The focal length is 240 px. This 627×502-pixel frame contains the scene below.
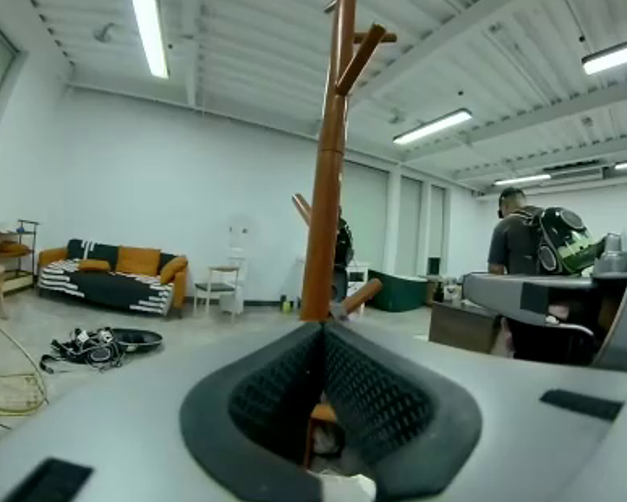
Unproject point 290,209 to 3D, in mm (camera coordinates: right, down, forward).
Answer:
(-424, -757, 4490)

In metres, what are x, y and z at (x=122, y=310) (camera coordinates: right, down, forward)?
(-2.598, 0.900, 2.950)

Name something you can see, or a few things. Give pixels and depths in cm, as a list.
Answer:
- rack (331,149): 32.1 cm

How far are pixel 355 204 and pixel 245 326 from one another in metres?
3.32

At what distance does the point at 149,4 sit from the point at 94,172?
3047 millimetres

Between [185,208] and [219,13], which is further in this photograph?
[185,208]

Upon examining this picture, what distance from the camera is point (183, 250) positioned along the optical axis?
3.83 metres

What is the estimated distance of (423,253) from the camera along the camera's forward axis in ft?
20.08

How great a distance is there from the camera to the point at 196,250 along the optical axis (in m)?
3.91

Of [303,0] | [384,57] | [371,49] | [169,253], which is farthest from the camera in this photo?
[169,253]

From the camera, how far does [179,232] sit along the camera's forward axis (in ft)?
12.39

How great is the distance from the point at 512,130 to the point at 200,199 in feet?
17.45

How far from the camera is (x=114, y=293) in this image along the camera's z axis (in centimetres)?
275.5

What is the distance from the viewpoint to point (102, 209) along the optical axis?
10.655ft

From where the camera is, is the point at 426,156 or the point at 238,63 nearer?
the point at 238,63

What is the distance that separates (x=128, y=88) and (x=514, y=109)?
20.351 ft

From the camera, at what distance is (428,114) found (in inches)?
132.25

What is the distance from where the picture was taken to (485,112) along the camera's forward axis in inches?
116.65
